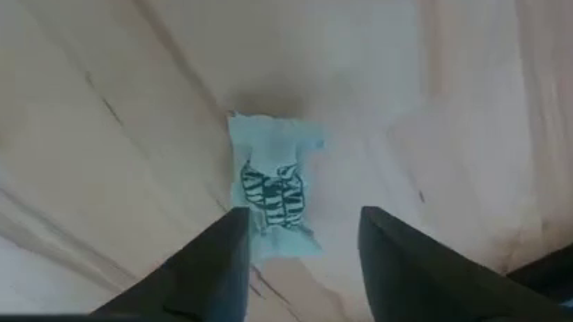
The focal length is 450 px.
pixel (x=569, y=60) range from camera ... 135 mm
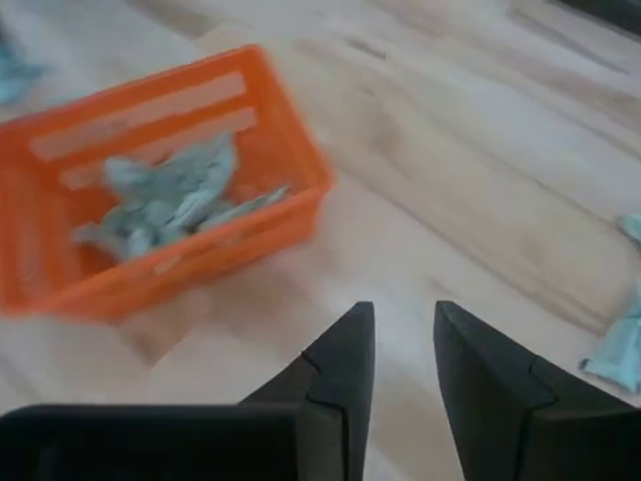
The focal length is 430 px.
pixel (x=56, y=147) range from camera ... 256 mm
